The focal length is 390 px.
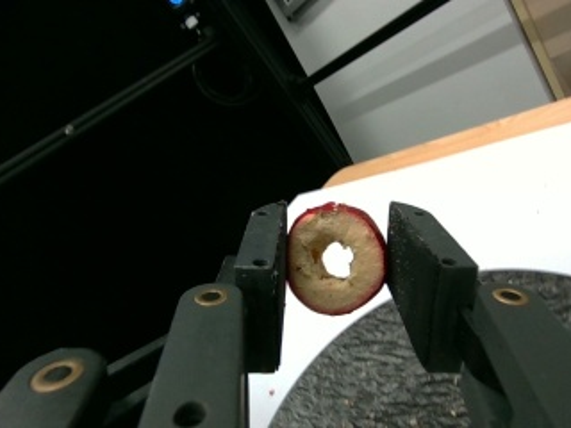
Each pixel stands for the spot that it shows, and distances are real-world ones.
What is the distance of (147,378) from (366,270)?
57 millimetres

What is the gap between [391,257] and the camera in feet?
0.349

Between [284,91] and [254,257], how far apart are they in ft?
4.592

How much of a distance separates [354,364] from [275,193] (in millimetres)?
1278

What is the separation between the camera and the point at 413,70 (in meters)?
1.437

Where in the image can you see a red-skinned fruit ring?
(336, 259)

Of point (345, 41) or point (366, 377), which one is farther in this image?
point (345, 41)

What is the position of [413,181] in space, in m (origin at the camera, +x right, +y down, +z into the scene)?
(0.141, -0.036, 0.420)

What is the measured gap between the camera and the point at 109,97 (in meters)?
1.176

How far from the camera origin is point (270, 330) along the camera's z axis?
0.252 feet

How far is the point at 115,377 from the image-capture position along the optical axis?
64 mm

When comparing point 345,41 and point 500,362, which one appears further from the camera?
point 345,41

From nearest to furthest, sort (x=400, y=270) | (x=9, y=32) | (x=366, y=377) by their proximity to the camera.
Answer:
1. (x=400, y=270)
2. (x=366, y=377)
3. (x=9, y=32)

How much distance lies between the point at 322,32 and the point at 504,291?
5.312 ft

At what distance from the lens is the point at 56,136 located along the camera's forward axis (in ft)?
3.464

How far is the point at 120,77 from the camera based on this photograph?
1200mm

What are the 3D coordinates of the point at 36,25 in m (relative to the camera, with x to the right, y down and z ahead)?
(-0.674, -0.512, 1.086)

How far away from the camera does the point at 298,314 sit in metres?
0.353
